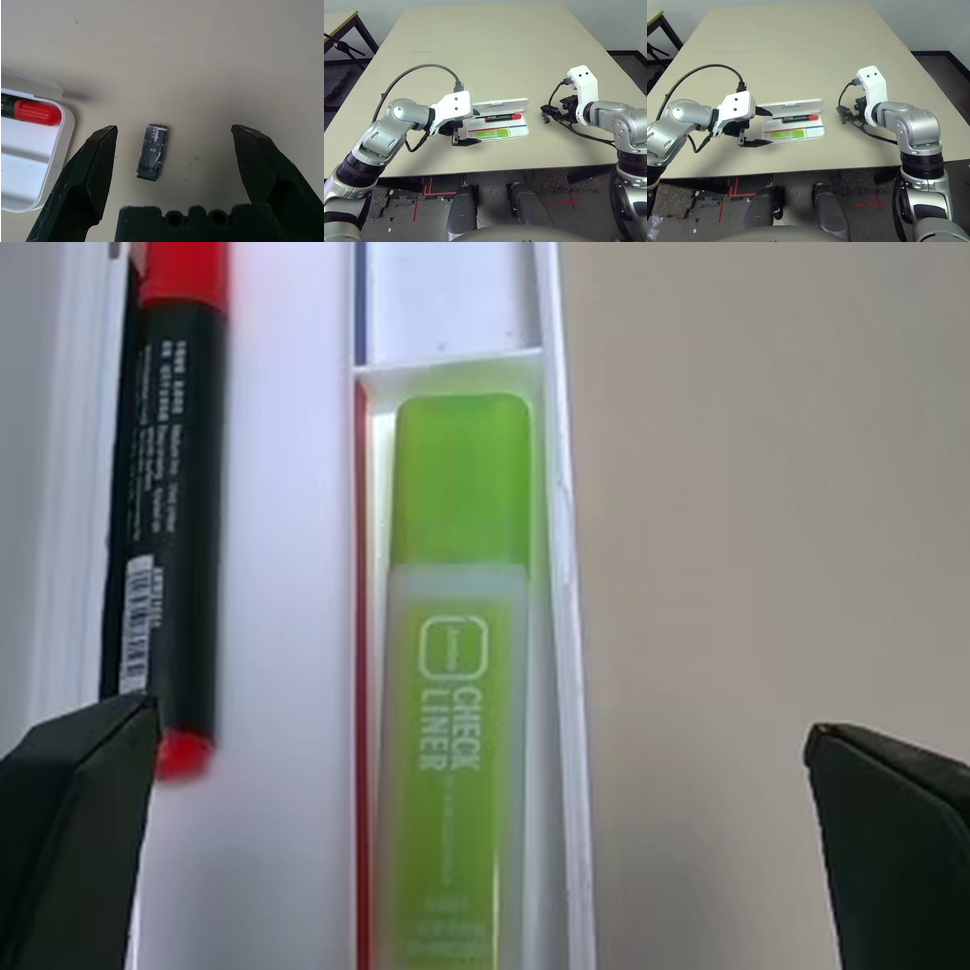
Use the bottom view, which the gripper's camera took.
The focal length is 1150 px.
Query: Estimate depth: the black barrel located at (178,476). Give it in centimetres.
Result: ~21.6 cm
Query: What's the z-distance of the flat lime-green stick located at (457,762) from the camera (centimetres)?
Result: ~19.4 cm
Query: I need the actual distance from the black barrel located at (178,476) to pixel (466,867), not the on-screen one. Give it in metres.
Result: ~0.092 m
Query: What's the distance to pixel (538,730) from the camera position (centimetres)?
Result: ~20.2 cm
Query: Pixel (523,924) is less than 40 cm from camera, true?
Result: yes
